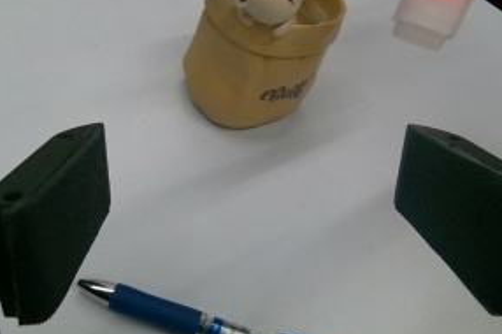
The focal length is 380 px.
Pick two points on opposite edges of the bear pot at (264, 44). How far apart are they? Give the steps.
Physical span: about 7.4 cm
Edges: (202, 11), (316, 70)
Span in pixels = sqrt((316 - 202)^2 + (70 - 11)^2) = 128 px
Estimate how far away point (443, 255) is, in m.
0.088
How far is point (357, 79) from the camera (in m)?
0.306
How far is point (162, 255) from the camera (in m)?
0.183
